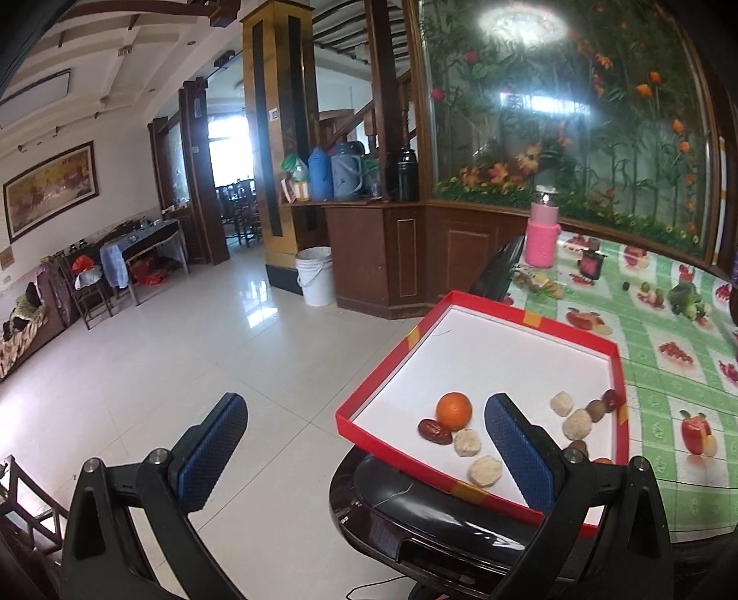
Work out which of the spot at pixel (251, 250) and the spot at pixel (420, 506) is closer to the camera.

The spot at pixel (420, 506)

the camera and the spot at pixel (216, 102) less than 200 centimetres apart?

No

What distance is the spot at pixel (521, 508) from the camera at?

13.7 centimetres

Which of the spot at pixel (538, 274) and the spot at pixel (436, 156) is at the greater distance from the camera?

The spot at pixel (436, 156)

What's the depth of the spot at pixel (355, 465) in this frame?

22.7 centimetres

If you stretched a string from the spot at pixel (355, 465) straight to the spot at pixel (538, 274), how long would it be?

42.3 centimetres

